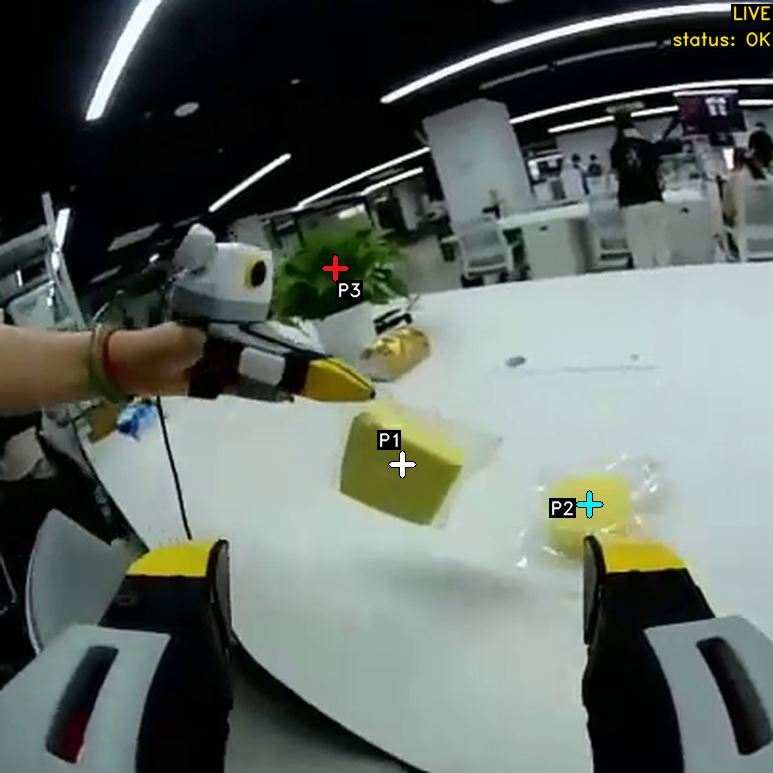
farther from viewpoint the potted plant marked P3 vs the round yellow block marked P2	the potted plant
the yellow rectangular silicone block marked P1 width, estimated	8.1 cm
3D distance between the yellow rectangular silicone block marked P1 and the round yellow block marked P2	16.4 cm
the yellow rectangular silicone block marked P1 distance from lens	27.5 cm
